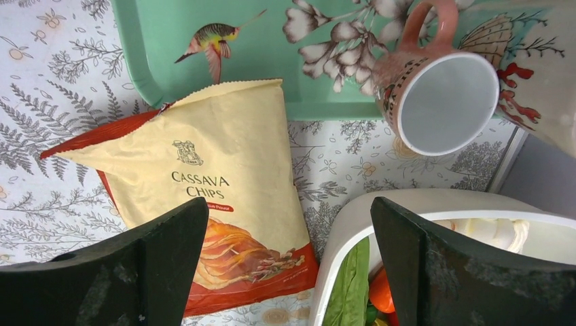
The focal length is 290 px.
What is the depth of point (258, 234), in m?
0.293
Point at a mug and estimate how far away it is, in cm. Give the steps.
Pixel: (435, 79)
Endpoints: (403, 33), (469, 143)
Apparent size = sqrt((469 - 403)^2 + (143 - 33)^2) = 128 px
True size: about 9.4 cm
Distance = focal length * true size / apparent size = 290 * 9.4 / 128 = 21.3 cm
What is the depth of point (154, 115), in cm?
22.7
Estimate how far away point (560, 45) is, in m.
0.149
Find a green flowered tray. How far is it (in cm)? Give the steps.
Pixel: (312, 42)
Endpoints: (126, 60), (374, 60)
Apparent size = 374 - 126 = 248 px
True size: about 20.3 cm
Distance = focal length * true size / apparent size = 290 * 20.3 / 248 = 23.7 cm
